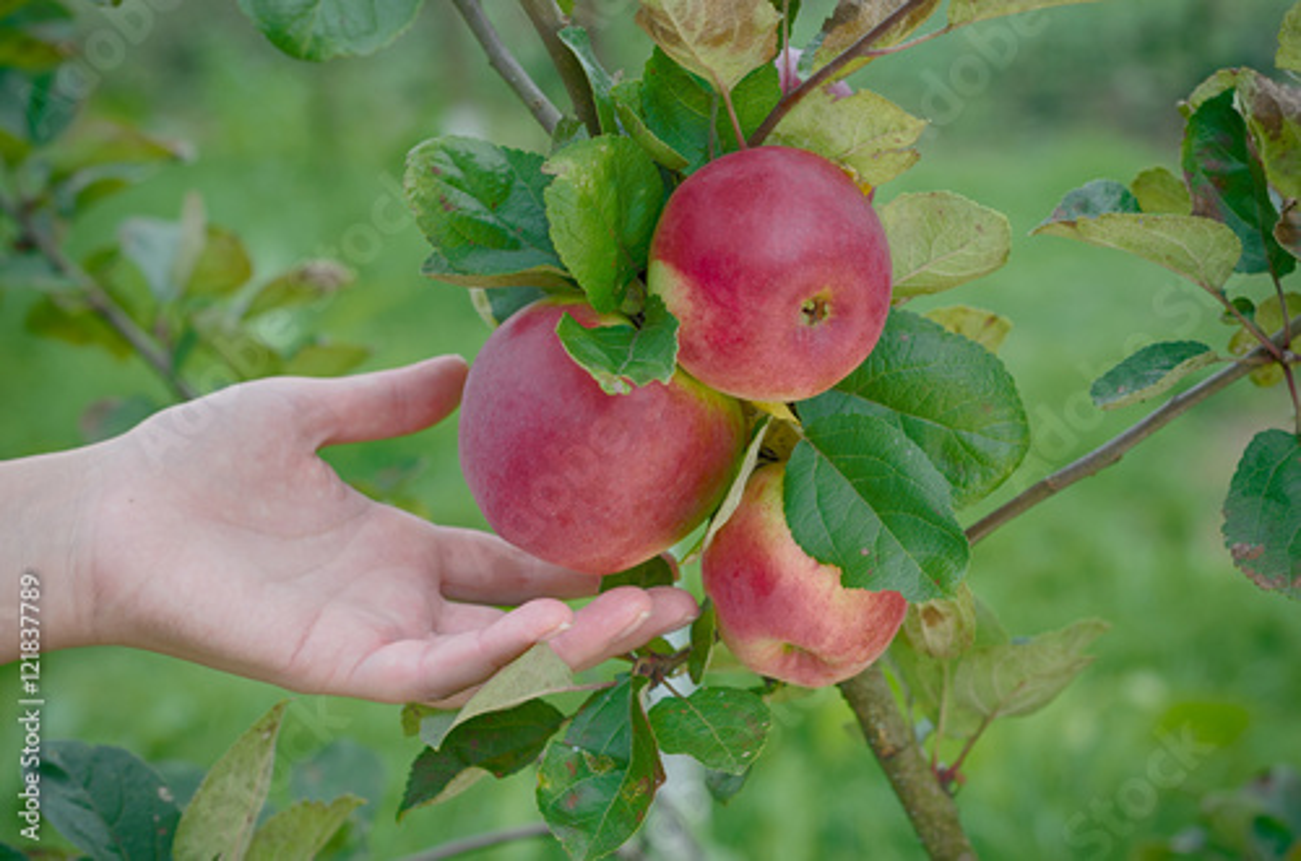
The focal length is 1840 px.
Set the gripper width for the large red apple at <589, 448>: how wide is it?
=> 0.075 m
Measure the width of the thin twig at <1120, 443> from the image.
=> 0.005 m
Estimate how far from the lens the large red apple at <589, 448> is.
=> 0.495 m
